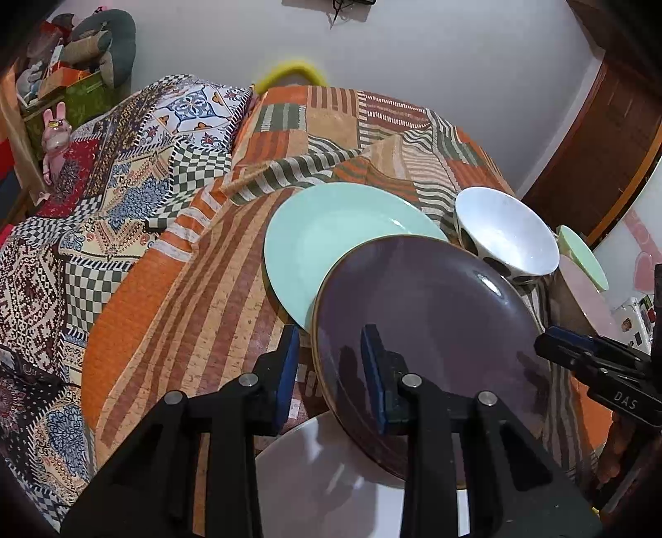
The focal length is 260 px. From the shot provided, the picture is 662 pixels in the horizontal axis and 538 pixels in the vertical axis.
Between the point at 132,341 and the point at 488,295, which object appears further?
the point at 488,295

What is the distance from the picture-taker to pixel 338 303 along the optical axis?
15.3 cm

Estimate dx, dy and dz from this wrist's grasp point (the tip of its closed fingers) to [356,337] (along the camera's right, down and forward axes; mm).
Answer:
(15, 6, 14)

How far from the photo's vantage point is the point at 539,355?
138 mm

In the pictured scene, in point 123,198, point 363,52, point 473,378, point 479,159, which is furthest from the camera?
point 363,52

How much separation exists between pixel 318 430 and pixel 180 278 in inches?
6.89

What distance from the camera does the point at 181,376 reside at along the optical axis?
0.13 m

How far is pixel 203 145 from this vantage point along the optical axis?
1.210 feet

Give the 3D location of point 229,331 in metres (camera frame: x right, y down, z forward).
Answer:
(-0.068, 0.042, 0.156)

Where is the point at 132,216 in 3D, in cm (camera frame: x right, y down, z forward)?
(-28.1, -7.2, 27.1)

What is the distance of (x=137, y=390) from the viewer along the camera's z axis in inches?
5.04

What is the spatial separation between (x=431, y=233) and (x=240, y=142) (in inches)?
14.13

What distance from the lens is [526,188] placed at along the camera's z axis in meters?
1.77

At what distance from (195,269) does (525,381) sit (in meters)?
0.29

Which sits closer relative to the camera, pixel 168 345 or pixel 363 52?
pixel 168 345

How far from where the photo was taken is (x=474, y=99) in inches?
45.78

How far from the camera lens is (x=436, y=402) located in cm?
6.6

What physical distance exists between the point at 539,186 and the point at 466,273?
2356 mm

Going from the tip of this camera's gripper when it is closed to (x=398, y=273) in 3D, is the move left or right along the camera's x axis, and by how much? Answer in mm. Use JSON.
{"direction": "right", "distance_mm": 50}

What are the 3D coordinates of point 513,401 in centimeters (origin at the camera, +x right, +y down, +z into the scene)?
(13.1, 9.6, 12.9)

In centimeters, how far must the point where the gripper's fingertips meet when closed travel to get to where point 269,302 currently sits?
6.3

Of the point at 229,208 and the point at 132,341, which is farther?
the point at 229,208

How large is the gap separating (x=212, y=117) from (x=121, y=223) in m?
0.28

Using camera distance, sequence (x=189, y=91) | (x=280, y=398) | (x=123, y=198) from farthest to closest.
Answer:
1. (x=189, y=91)
2. (x=123, y=198)
3. (x=280, y=398)

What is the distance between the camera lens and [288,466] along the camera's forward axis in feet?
0.34

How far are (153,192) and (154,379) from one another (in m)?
0.31

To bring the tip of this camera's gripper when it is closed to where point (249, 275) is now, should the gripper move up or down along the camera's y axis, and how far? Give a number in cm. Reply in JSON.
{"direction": "up", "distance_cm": 2.9}
